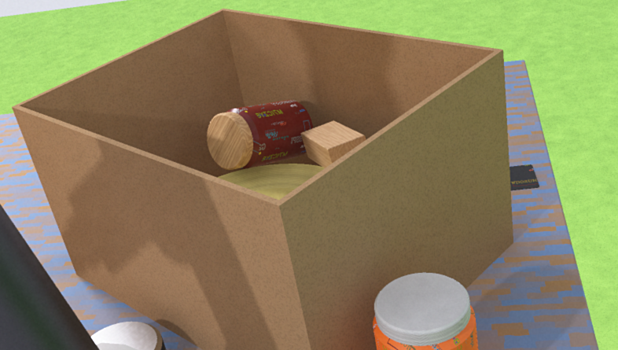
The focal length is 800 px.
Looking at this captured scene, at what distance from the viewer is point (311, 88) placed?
953 mm

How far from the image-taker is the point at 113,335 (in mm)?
776

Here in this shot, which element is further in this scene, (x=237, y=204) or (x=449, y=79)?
(x=449, y=79)

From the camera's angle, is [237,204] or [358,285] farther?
[358,285]

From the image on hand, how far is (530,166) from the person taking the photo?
0.979 metres

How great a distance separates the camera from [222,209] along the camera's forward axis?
24.83 inches

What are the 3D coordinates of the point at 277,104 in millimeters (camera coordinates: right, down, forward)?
(-36, -81, 920)

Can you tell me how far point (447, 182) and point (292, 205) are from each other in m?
0.203

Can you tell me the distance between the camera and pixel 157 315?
82.8 cm

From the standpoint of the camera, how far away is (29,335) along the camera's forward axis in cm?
50.2

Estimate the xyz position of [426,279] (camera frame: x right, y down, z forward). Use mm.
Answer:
(95, 84, 649)

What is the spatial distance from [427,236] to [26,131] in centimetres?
43.0

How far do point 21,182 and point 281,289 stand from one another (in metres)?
0.689

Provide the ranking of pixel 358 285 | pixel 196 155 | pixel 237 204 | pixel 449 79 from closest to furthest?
pixel 237 204, pixel 358 285, pixel 449 79, pixel 196 155

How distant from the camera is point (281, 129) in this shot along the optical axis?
35.21 inches

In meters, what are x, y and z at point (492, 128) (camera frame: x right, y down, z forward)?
(0.175, -0.044, 0.766)

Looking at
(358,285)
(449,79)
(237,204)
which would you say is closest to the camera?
(237,204)

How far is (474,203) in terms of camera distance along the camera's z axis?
2.540 ft

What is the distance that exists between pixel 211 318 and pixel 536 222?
1.225 feet

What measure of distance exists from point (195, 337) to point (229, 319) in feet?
0.288

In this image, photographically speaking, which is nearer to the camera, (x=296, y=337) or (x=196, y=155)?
(x=296, y=337)

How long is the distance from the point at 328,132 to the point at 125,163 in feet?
0.824

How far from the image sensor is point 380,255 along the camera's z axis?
2.228ft
